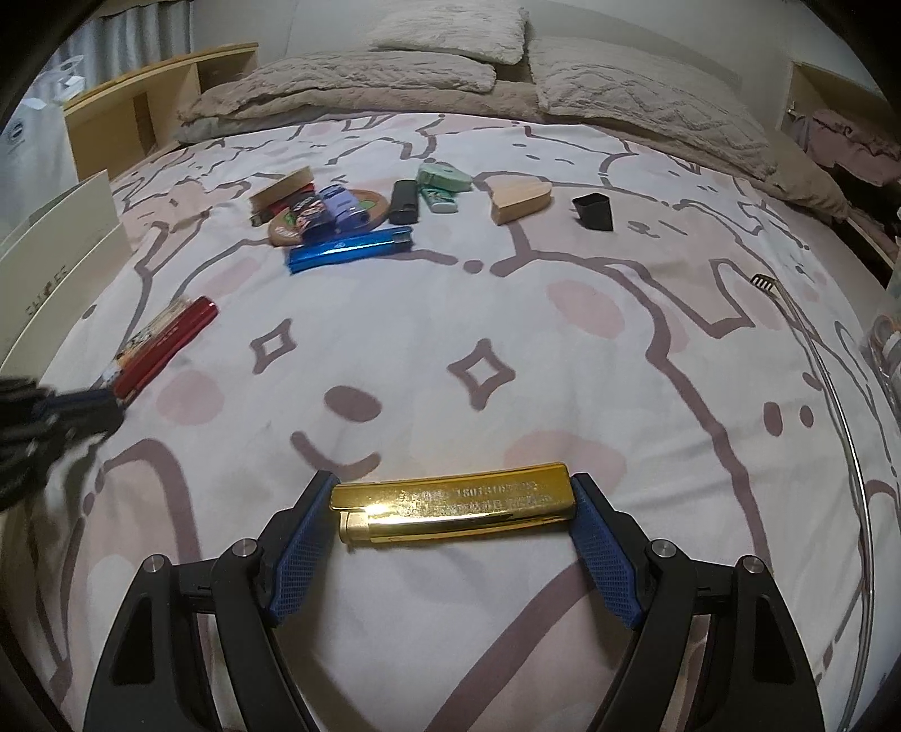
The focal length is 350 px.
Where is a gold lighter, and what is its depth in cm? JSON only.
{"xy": [451, 504], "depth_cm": 10.0}
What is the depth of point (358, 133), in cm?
41.9
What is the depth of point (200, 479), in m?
0.106
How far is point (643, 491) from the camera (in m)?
0.109
